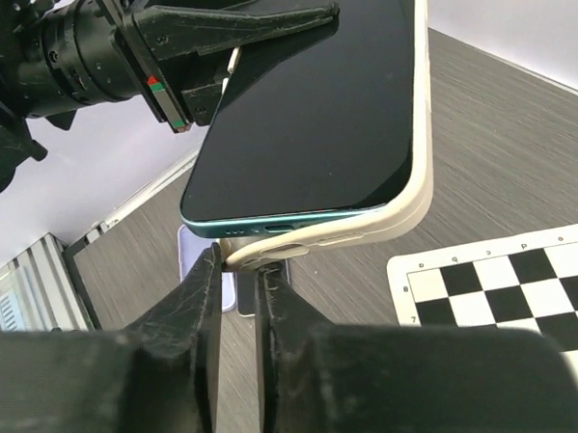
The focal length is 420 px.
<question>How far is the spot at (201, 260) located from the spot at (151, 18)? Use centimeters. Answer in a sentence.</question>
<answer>The spot at (201, 260) and the spot at (151, 18) sit about 10.6 cm from each other.</answer>
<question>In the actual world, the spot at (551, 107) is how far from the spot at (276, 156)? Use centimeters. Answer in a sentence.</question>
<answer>Between the spot at (551, 107) and the spot at (276, 156), the distance is 58.7 cm.</answer>
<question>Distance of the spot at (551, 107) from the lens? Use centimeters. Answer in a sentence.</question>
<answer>The distance between the camera and the spot at (551, 107) comes out to 58.2 cm.</answer>
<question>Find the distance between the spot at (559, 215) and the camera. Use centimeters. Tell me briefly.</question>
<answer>The spot at (559, 215) is at a depth of 50.6 cm.</answer>
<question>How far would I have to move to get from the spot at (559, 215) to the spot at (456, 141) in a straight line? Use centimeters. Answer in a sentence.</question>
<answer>The spot at (456, 141) lies at a distance from the spot at (559, 215) of about 15.5 cm.</answer>
